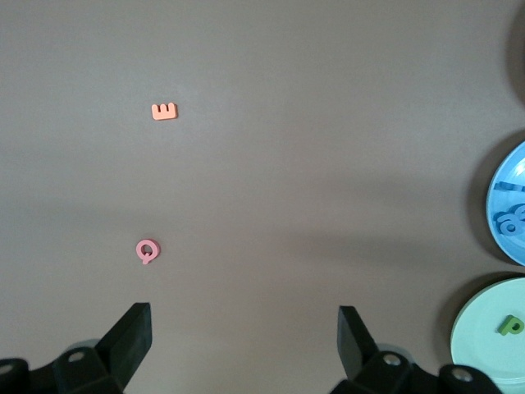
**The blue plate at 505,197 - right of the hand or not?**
yes

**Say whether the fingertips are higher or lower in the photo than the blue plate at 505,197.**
lower

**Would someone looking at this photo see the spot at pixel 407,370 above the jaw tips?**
no

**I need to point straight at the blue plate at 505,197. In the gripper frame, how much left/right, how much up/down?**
right: 33.9 centimeters, then up: 4.3 centimeters

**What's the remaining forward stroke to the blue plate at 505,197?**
27.3 centimeters

